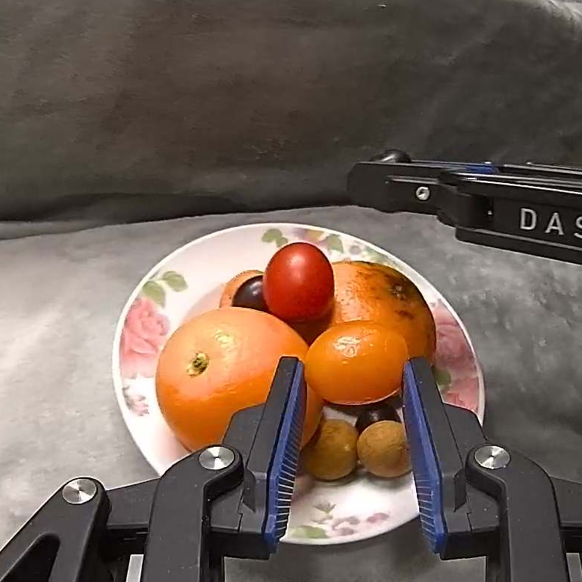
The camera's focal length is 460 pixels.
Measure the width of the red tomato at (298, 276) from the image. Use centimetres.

2.9 centimetres

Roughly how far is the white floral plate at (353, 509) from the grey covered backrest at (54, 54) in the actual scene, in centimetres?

26.3 centimetres

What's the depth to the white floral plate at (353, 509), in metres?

0.168 metres

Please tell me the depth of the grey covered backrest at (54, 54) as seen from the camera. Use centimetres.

18.8 centimetres

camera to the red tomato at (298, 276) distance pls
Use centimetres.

18.1 centimetres

